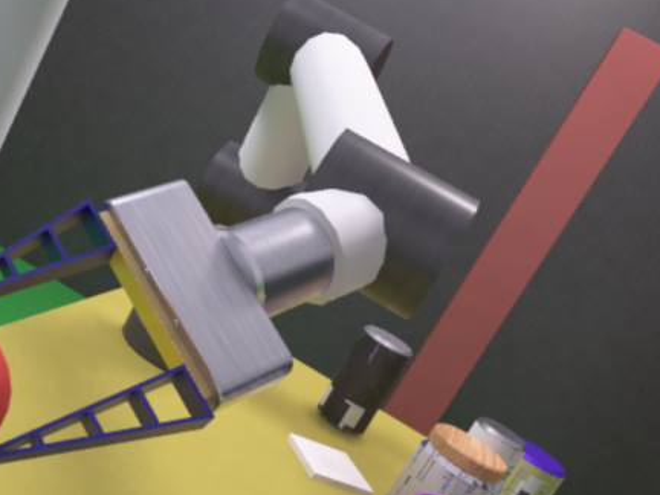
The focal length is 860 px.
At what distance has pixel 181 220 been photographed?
0.505 metres

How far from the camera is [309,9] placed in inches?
33.00

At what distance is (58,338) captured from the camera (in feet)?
2.690

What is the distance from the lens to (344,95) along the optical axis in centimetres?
70.7

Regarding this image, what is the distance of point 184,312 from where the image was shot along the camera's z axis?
0.473m

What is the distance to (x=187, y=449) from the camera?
743 mm
